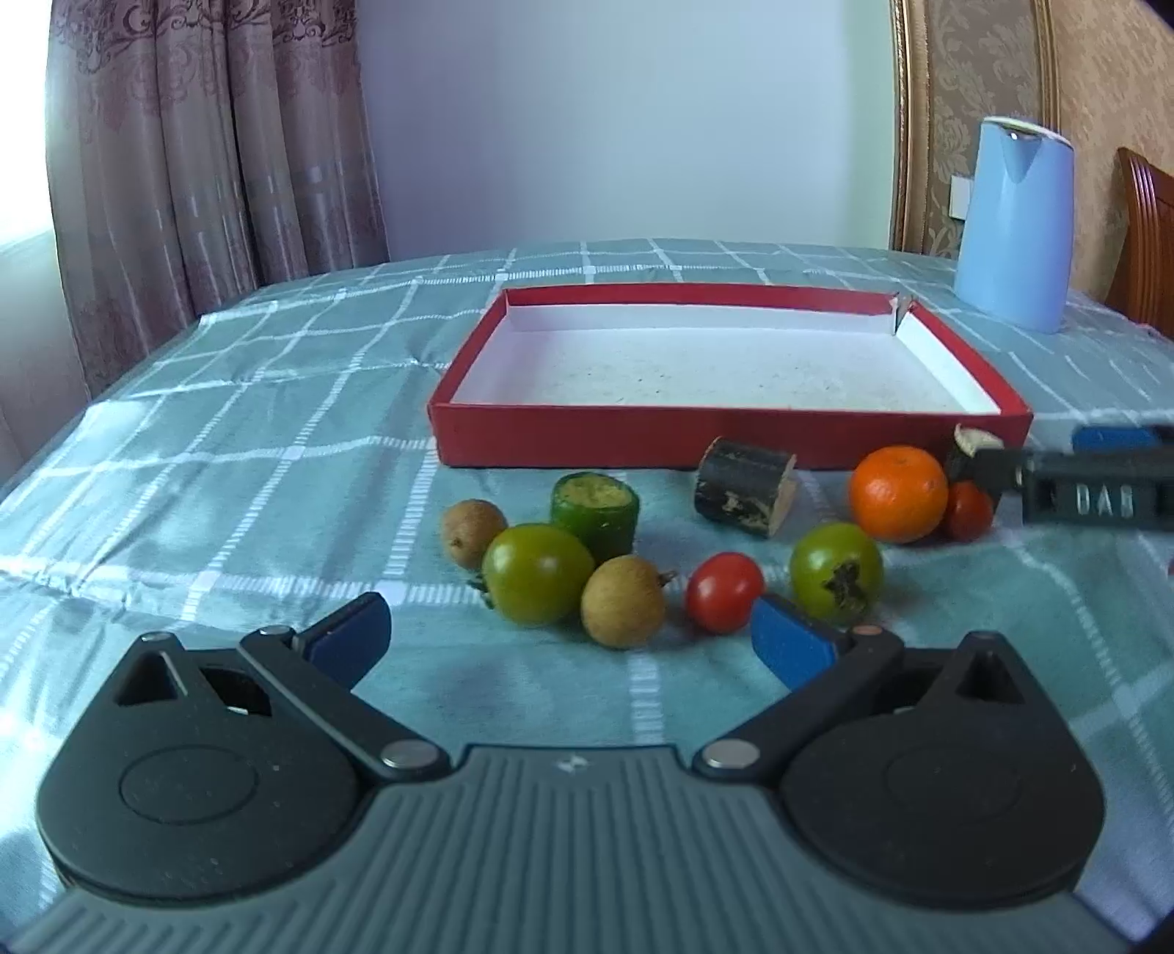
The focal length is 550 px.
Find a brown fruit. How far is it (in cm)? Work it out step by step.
Position in the image: (470, 525)
Opposite edges: (450, 558), (488, 501)
Size in the image = √((488 - 450)² + (558 - 501)²) = 69 px
True size ≈ 2.6 cm
Depth = focal length · true size / size in the image = 550 · 2.6 / 69 = 20.7 cm
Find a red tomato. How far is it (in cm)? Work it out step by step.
Position in the image: (723, 588)
Opposite edges: (704, 628), (743, 554)
Size in the image = √((743 - 704)² + (628 - 554)²) = 84 px
True size ≈ 2.8 cm
Depth = focal length · true size / size in the image = 550 · 2.8 / 84 = 18.3 cm
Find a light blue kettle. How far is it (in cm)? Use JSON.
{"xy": [1004, 194], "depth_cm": 39.9}
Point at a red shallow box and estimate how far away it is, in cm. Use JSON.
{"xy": [564, 376], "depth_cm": 34.1}
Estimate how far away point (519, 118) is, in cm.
107.4
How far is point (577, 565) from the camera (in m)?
0.17
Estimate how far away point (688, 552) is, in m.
0.21
